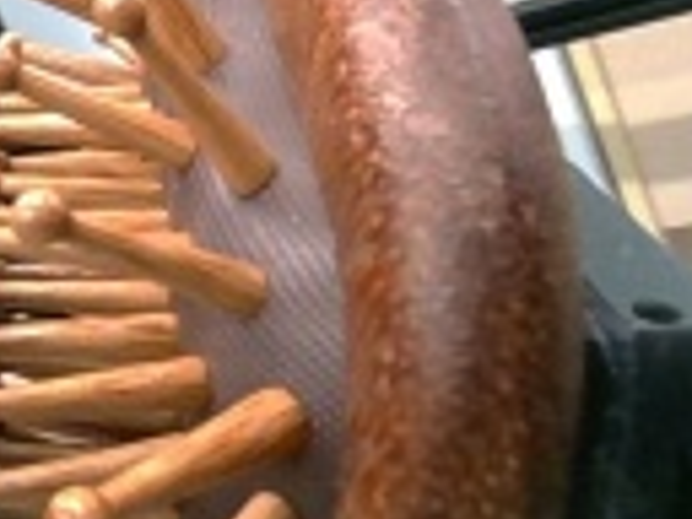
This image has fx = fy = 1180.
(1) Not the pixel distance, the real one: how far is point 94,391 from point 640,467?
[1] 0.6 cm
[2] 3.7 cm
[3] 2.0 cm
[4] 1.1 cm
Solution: [2]
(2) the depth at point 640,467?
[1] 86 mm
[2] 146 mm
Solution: [1]
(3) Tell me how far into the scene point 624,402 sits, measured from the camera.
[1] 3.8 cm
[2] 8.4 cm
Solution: [2]
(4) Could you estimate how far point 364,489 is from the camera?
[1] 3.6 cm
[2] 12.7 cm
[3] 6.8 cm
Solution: [3]
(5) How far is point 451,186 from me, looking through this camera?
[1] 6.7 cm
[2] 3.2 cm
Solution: [1]
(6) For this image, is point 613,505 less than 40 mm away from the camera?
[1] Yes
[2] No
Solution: [2]
